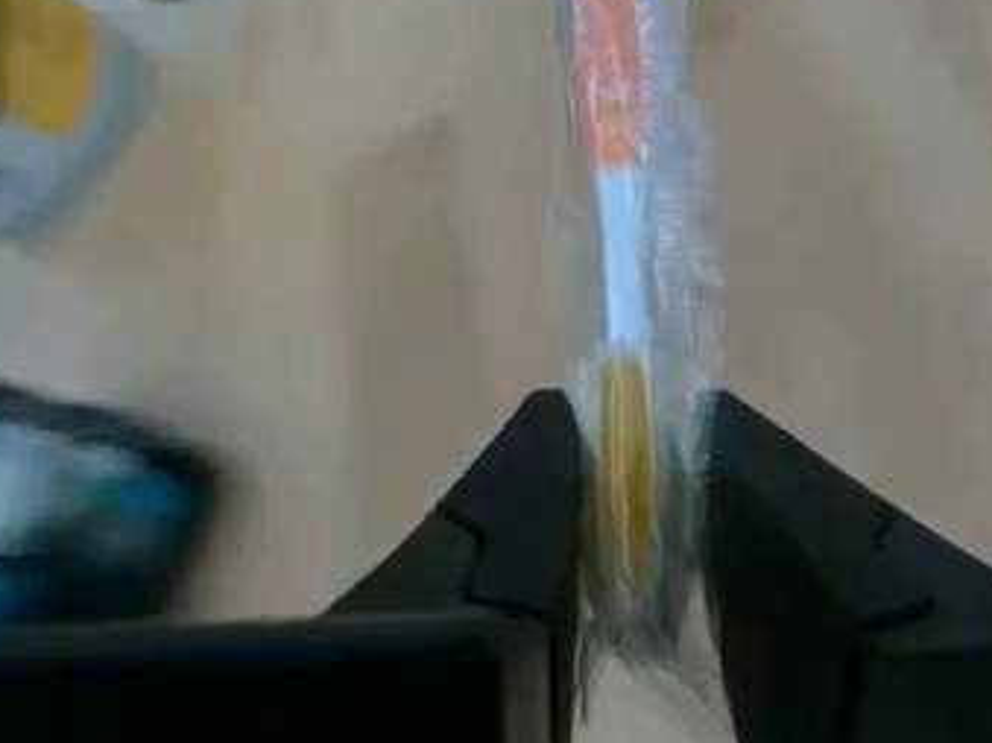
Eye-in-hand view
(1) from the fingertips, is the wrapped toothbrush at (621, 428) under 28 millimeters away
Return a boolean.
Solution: True
